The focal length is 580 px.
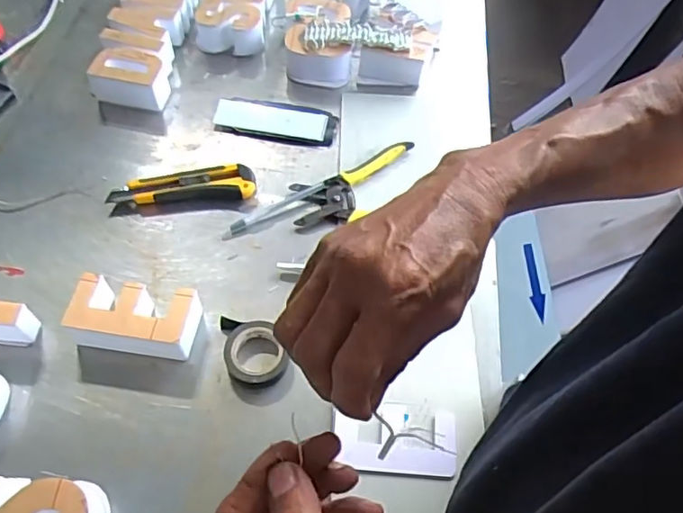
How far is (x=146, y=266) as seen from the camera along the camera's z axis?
0.606 meters

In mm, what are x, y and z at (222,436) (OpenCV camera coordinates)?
(-105, 159, 514)

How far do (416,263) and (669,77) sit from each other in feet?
0.769

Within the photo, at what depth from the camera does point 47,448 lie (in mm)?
514

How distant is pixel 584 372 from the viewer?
314 mm

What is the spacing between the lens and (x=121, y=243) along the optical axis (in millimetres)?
620

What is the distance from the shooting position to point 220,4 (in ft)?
2.527

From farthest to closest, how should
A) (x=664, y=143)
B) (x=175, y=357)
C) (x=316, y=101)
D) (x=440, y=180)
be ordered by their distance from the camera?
(x=316, y=101), (x=175, y=357), (x=664, y=143), (x=440, y=180)

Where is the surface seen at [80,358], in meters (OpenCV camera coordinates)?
(-0.249, 0.098, 0.559)

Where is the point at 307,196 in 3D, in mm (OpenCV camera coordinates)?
(-38, -68, 655)

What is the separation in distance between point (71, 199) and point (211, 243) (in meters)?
0.167

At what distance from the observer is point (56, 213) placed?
0.635 meters

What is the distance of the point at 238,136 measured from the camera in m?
0.705

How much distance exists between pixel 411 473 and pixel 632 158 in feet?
1.034

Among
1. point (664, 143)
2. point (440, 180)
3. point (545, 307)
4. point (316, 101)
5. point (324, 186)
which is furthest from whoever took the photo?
point (545, 307)

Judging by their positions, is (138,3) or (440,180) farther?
(138,3)

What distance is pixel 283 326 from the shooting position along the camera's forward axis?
29.3cm

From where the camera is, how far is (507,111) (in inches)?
72.24

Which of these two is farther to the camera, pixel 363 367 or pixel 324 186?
pixel 324 186

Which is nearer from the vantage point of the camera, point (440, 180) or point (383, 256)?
point (383, 256)

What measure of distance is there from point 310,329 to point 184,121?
0.511 metres

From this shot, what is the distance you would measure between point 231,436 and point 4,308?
0.236 m

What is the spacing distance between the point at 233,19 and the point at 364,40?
0.176 meters
